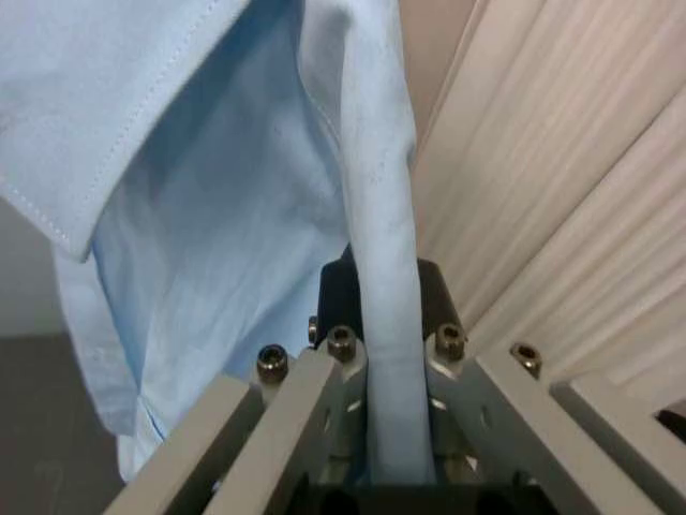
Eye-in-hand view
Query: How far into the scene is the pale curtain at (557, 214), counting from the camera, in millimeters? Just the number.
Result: 515
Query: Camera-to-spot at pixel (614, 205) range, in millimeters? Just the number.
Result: 469
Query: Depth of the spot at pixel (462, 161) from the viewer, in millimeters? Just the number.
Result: 669
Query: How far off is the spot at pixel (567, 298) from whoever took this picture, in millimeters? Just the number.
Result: 520
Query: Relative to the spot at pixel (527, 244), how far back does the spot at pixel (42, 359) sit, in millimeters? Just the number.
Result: 148
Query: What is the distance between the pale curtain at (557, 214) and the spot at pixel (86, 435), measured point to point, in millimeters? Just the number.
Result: 867
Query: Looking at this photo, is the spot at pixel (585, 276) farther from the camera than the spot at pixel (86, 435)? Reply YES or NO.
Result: NO
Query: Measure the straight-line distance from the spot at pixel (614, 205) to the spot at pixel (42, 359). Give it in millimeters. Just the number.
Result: 1031
